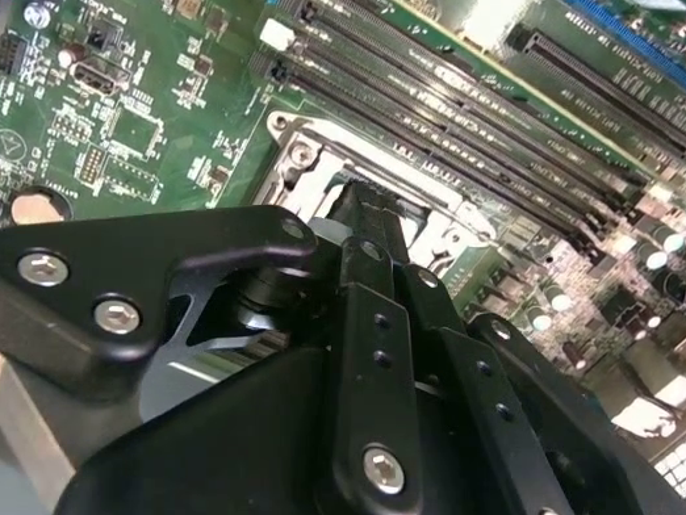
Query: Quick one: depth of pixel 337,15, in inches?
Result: 6.6 inches
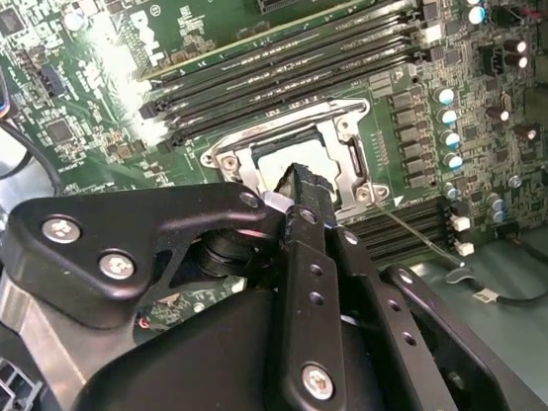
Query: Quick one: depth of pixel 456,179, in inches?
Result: 9.6 inches
